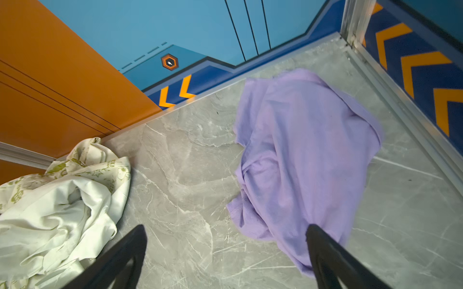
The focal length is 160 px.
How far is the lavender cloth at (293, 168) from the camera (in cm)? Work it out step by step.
Real size ≈ 29.5 cm
Edges: (268, 240), (324, 82)
Apparent size = √((324 − 268)² + (240 − 82)²) = 168 px
Distance = focal length × real size / apparent size = 160 × 29.5 / 168 = 28.1 cm
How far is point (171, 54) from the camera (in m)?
0.420
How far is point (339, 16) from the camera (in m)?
0.397
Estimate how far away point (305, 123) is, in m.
0.293
